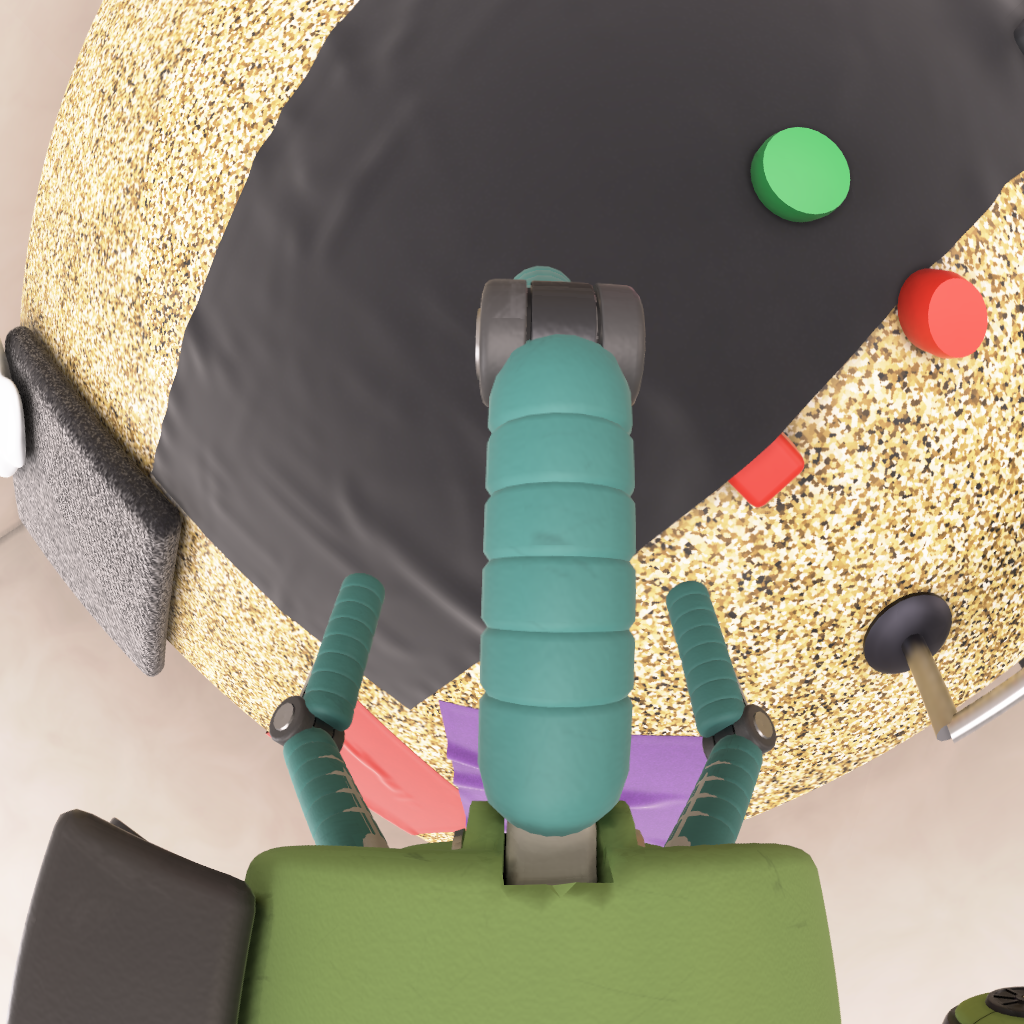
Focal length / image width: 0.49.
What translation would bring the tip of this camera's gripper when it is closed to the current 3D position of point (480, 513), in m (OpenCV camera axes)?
(-0.031, 0.000, 0.286)

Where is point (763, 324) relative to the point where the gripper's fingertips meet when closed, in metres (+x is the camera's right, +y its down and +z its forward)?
(0.161, -0.125, 0.152)

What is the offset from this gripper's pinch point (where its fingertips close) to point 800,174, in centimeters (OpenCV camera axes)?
(16.2, -19.7, 7.6)

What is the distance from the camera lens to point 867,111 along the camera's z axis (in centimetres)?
19.0

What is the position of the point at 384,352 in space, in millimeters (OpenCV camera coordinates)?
(-102, -127, 374)

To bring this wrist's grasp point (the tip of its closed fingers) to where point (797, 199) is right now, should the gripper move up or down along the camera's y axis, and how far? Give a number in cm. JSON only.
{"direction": "up", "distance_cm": 18.3}

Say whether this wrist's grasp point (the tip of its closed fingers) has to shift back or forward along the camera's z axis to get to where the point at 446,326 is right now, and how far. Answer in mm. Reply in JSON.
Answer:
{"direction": "forward", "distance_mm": 219}

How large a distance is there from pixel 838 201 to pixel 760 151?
0.181ft

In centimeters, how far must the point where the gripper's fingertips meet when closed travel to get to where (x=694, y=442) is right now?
22.4

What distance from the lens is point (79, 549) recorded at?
0.62 metres

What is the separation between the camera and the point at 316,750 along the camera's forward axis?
0.324 feet

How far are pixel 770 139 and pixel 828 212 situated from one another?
0.06m

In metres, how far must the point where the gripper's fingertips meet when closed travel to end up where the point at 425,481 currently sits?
0.30

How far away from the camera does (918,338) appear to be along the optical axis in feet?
0.77

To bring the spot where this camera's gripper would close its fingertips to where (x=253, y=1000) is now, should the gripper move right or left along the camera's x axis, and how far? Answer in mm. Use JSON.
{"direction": "left", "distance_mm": 29}

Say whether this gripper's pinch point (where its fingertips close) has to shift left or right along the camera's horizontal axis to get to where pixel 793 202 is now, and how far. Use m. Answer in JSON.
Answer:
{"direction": "right", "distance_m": 0.159}

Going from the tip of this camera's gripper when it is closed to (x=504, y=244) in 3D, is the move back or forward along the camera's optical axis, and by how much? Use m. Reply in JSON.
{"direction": "forward", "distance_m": 0.180}

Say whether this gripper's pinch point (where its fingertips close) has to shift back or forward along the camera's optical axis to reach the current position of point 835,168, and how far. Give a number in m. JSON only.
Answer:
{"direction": "forward", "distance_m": 0.067}

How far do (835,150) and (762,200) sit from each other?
0.204 ft

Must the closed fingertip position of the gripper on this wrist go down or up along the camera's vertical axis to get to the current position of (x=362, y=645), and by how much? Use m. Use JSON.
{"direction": "down", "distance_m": 0.035}
